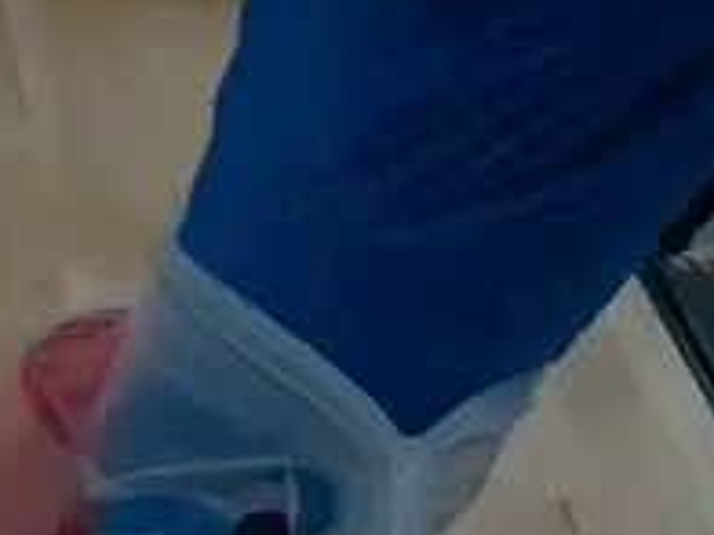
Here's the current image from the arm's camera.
In this picture, how far from the camera is the spot at <173, 187>? Answer in cm. Leave out the unit. Answer: 38.1
Depth reading at the spot at <683, 427>? Answer in cm. Leave out the unit. Answer: 43.6
Measure the spot at <344, 180> to the spot at <639, 56>, straight line. Answer in cm. Leave out the unit. Answer: 2.5
Which is the more distant of the spot at <344, 180> and the spot at <132, 191>? Answer: spot at <132, 191>
What's the camera's distance to the spot at <486, 303>? Answer in cm. Leave out the unit. Answer: 10.5
Tell me the distance from the viewpoint to the spot at <639, 56>. Answer in cm. Leave out the unit. Answer: 9.1
